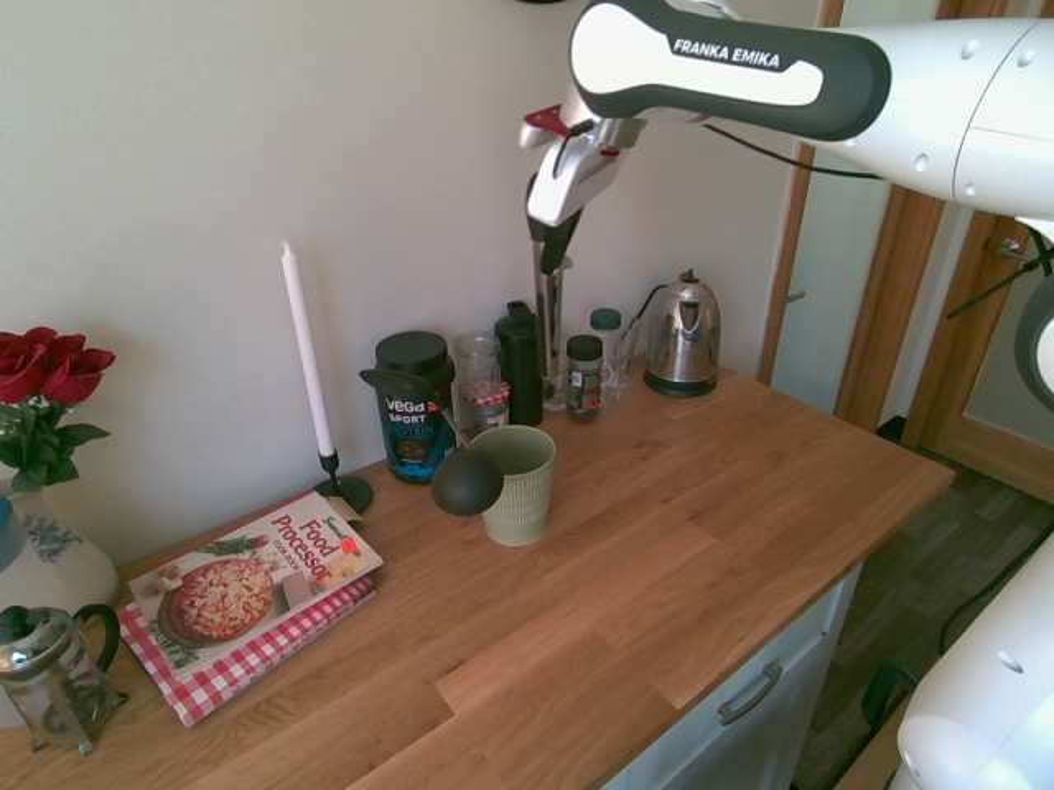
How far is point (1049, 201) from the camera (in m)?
0.379
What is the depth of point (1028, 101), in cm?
36.4
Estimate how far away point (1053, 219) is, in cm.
39.5
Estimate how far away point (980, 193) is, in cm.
40.4
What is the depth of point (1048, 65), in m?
0.360
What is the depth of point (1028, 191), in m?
0.382
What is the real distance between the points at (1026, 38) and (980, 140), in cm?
5.9
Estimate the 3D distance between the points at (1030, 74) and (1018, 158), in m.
0.045
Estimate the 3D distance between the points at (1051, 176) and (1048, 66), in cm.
6.0
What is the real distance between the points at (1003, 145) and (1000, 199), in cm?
3.6
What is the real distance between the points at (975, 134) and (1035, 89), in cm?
3.3
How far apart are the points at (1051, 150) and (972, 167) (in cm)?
3.9
